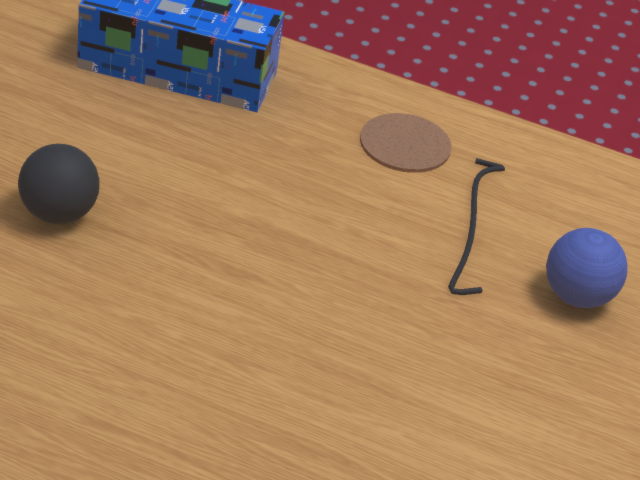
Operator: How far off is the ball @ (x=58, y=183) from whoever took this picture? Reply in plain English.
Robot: About 4.0 feet from the camera.
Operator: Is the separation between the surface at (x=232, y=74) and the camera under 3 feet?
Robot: No.
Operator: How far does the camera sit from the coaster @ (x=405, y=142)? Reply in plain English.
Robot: The depth is 4.6 feet.
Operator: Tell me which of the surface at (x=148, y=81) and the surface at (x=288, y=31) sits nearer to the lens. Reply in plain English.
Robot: The surface at (x=148, y=81) is the nearer one.
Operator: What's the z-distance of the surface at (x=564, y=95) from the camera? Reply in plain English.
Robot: Roughly 9.0 feet from the viewpoint.
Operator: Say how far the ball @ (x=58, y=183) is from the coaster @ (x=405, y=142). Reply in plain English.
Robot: 1.1 feet
